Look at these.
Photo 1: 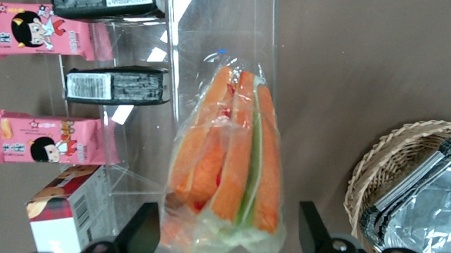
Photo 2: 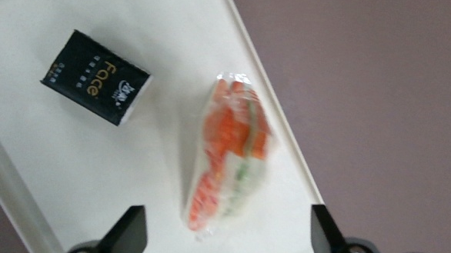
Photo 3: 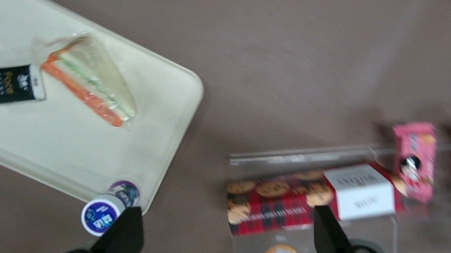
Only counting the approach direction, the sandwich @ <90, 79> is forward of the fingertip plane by 25.0 cm.
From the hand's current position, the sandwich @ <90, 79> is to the left.
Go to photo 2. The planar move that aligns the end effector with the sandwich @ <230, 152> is 0.3 cm to the left and 1.7 cm up.
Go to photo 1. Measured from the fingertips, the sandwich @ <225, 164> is 3.1 cm away.
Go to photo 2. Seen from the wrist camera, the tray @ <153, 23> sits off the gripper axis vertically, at 11.6 cm up.
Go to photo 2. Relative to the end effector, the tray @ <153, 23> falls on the left.
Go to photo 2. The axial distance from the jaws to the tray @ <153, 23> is 14.4 cm.
